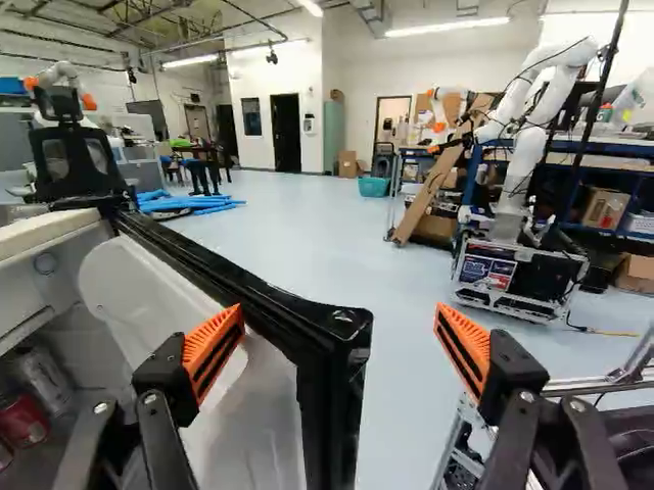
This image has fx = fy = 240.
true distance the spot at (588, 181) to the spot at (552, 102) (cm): 99
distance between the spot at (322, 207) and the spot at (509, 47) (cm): 496
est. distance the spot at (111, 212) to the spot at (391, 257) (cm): 198
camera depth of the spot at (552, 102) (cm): 117
